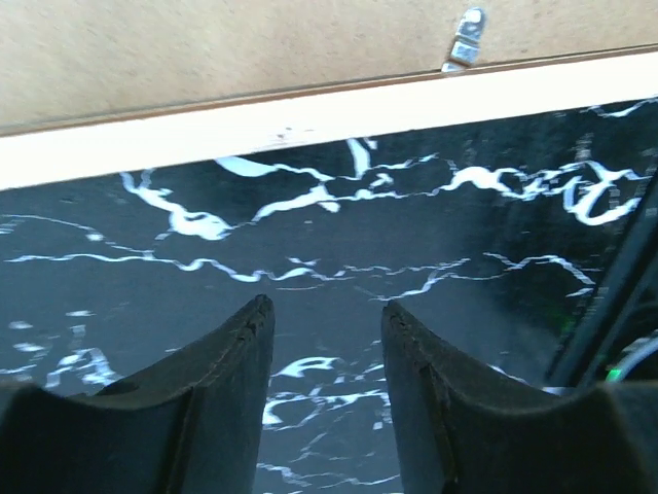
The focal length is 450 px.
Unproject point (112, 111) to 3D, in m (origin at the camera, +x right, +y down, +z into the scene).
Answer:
(-0.065, -0.040, 0.133)

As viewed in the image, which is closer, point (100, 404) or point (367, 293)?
point (100, 404)

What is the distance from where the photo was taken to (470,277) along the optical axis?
0.660 feet

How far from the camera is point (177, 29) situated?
12.5 cm

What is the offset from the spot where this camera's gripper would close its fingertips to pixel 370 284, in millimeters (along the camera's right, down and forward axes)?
(19, -3, 45)

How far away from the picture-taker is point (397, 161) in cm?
16.7

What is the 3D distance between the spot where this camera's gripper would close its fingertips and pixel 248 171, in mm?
55

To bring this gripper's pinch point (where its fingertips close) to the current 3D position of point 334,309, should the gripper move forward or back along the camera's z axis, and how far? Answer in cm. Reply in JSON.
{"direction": "forward", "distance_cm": 4.9}

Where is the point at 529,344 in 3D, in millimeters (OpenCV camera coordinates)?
(106, 51, 231)

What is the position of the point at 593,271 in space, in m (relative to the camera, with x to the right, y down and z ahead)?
(0.128, 0.012, 0.212)

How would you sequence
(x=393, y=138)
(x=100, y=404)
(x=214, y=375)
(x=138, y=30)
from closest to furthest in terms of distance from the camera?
1. (x=100, y=404)
2. (x=214, y=375)
3. (x=138, y=30)
4. (x=393, y=138)

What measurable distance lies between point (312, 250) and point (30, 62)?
109 millimetres

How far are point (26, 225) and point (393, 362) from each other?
0.447 ft

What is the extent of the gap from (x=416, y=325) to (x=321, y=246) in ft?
0.243

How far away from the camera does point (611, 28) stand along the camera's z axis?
0.142 metres

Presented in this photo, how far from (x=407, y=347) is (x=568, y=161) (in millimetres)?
127

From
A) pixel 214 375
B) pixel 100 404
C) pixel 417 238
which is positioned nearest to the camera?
pixel 100 404

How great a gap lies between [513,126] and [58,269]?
0.180 metres

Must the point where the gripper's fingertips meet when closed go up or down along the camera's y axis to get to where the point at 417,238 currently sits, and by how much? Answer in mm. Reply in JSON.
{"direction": "up", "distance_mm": 23}

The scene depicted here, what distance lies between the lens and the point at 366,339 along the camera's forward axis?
0.690 feet

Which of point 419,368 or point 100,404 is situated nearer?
point 100,404

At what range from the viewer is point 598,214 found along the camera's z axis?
19.4 cm

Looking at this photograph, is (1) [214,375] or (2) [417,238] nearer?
(1) [214,375]

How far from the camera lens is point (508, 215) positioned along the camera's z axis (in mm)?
187

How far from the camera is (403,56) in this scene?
137 mm

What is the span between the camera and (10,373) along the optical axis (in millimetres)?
188

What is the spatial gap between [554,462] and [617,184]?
187 mm
